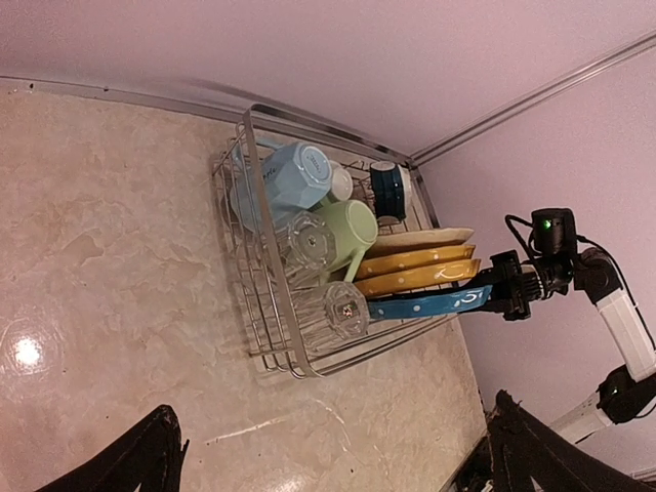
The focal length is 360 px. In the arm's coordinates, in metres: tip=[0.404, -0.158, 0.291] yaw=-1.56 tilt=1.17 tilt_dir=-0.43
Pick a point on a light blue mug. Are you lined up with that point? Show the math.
Light blue mug: at (297, 173)
Where the gripper would land if lowered straight down: (114, 416)
Error right in the image ≈ 0.101 m
Error up in the image ≈ 0.249 m
Image right, in the arm's axes = (cos(yaw), sin(yaw)) = (cos(-1.56), sin(-1.56)) = (0.011, -1.000)
Image up, in the arm's axes = (-sin(yaw), cos(yaw)) = (1.000, 0.011)
Move = error right · image right + error up · image up = 0.101 · (0.011, -1.000) + 0.249 · (1.000, 0.011) = (0.250, -0.098) m
Goal = tip + move = (0.404, -0.158) + (0.250, -0.098) = (0.654, -0.256) m
Distance to move = √(0.250² + (-0.098)²) = 0.269 m
Lined up (within 0.02 m)? 0.269 ≥ 0.02, so no
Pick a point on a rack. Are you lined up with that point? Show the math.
Rack: at (292, 127)
Where the gripper would land if lowered straight down: (114, 416)
Error right in the image ≈ 0.120 m
Error up in the image ≈ 0.372 m
Image right, in the arm's axes = (cos(yaw), sin(yaw)) = (cos(-1.56), sin(-1.56)) = (0.011, -1.000)
Image up, in the arm's axes = (-sin(yaw), cos(yaw)) = (1.000, 0.011)
Move = error right · image right + error up · image up = 0.120 · (0.011, -1.000) + 0.372 · (1.000, 0.011) = (0.373, -0.116) m
Goal = tip + move = (0.404, -0.158) + (0.373, -0.116) = (0.777, -0.274) m
Distance to move = √(0.373² + (-0.116)²) = 0.391 m
Lined up (within 0.02 m)? 0.391 ≥ 0.02, so no
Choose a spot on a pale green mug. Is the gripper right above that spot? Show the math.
Pale green mug: at (350, 219)
Where the gripper would land if lowered straight down: (114, 416)
Error right in the image ≈ 0.185 m
Error up in the image ≈ 0.233 m
Image right, in the arm's axes = (cos(yaw), sin(yaw)) = (cos(-1.56), sin(-1.56)) = (0.011, -1.000)
Image up, in the arm's axes = (-sin(yaw), cos(yaw)) = (1.000, 0.011)
Move = error right · image right + error up · image up = 0.185 · (0.011, -1.000) + 0.233 · (1.000, 0.011) = (0.235, -0.182) m
Goal = tip + move = (0.404, -0.158) + (0.235, -0.182) = (0.639, -0.340) m
Distance to move = √(0.235² + (-0.182)²) = 0.297 m
Lined up (within 0.02 m)? 0.297 ≥ 0.02, so no
